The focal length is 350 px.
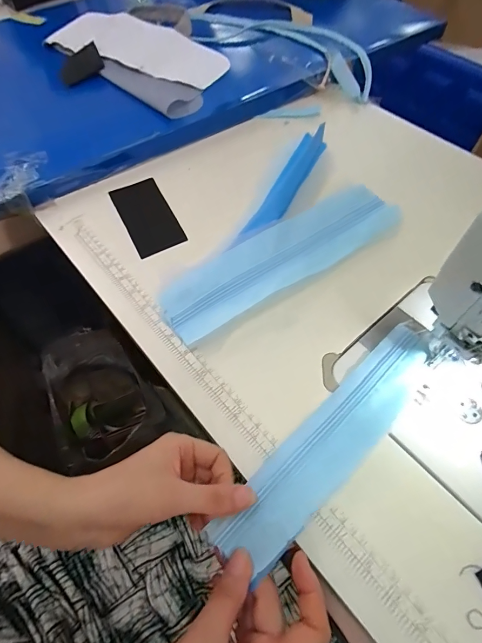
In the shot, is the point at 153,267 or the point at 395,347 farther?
the point at 153,267

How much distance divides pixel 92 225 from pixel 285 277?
0.872 ft

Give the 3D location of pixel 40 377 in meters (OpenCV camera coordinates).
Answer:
(-0.485, 0.135, 0.851)

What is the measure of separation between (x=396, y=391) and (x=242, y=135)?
1.490 feet

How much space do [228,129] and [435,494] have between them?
55.5 cm

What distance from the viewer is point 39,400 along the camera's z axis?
2.740 feet

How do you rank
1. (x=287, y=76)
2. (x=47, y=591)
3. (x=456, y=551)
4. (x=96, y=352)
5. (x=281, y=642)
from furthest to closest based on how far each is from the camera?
(x=96, y=352)
(x=287, y=76)
(x=47, y=591)
(x=456, y=551)
(x=281, y=642)

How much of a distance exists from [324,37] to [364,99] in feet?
0.603

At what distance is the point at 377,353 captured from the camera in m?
0.354

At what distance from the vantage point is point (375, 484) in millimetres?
292

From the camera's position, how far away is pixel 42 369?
856 millimetres

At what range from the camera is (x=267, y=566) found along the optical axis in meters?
0.258

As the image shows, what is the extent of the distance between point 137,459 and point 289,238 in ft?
0.940

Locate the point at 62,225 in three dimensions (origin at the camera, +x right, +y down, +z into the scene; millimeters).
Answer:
(-236, -127, 464)

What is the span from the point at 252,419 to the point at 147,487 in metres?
0.111

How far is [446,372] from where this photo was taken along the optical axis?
34.4 cm

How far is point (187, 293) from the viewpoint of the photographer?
0.386 metres

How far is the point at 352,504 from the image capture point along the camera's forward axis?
287 mm

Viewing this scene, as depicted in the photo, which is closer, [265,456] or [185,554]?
[265,456]

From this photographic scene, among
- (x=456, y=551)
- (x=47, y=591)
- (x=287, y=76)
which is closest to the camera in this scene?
(x=456, y=551)

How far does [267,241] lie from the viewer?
0.409 m

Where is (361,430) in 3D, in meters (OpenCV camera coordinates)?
(0.108, 0.098, 0.315)

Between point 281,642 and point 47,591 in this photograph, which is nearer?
point 281,642
